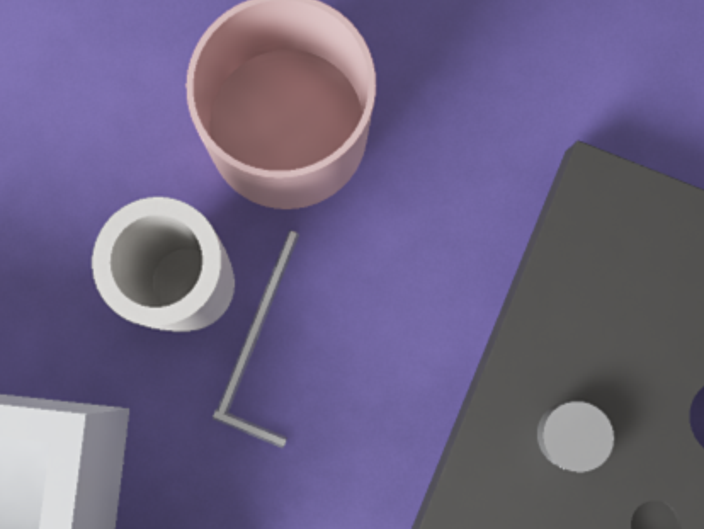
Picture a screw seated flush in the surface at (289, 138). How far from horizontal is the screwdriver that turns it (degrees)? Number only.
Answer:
90
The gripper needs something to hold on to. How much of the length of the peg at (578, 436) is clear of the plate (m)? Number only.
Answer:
0.008
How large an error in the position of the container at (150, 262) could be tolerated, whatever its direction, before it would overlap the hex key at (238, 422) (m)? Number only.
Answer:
0.008
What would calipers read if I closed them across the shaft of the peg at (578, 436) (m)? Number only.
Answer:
0.017
